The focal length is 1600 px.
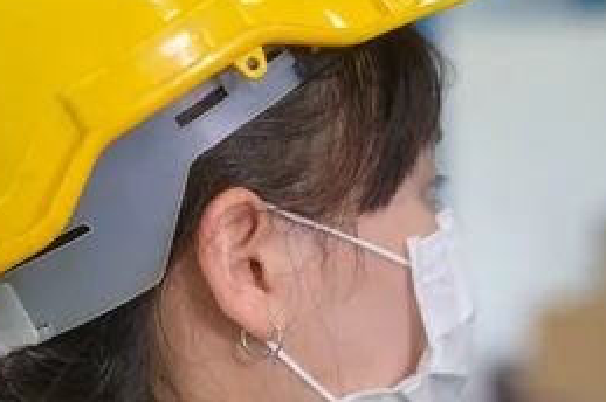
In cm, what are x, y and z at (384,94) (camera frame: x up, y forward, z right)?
(8, 116, 6)

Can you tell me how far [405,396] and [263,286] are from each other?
0.17m

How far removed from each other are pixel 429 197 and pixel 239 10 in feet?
0.83

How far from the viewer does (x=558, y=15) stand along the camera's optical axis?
14199mm

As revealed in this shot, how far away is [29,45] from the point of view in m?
1.03

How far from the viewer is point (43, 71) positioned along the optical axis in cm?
103

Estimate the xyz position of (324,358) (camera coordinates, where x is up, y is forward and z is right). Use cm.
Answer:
(-11, 115, 1)

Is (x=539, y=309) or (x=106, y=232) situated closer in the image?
(x=106, y=232)

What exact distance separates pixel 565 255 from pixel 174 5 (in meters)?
8.64

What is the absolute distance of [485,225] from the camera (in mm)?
9669

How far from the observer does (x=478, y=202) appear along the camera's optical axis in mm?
9658

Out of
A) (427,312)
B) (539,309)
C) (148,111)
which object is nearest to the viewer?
(148,111)

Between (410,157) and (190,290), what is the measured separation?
196 mm

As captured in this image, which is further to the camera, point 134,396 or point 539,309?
point 539,309

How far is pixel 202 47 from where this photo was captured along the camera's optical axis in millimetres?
1043

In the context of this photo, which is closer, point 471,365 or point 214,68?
point 214,68

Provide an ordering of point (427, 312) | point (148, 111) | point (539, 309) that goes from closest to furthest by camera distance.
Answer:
point (148, 111)
point (427, 312)
point (539, 309)

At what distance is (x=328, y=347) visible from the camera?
3.77ft

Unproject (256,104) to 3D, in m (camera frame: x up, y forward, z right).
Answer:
(0.07, 1.08, -0.03)

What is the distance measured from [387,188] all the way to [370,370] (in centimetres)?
14

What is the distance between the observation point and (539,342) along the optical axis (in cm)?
850

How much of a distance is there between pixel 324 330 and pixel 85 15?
286 mm

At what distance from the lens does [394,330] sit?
120 centimetres
